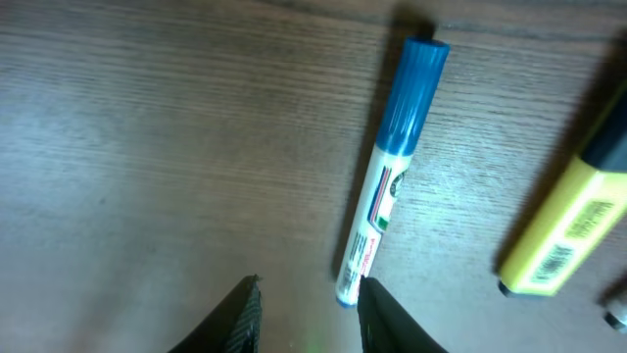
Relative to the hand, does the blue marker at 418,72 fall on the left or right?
right
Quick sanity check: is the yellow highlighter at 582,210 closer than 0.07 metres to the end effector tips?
No.
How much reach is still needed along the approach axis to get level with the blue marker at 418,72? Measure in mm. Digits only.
34
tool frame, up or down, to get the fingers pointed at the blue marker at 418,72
up
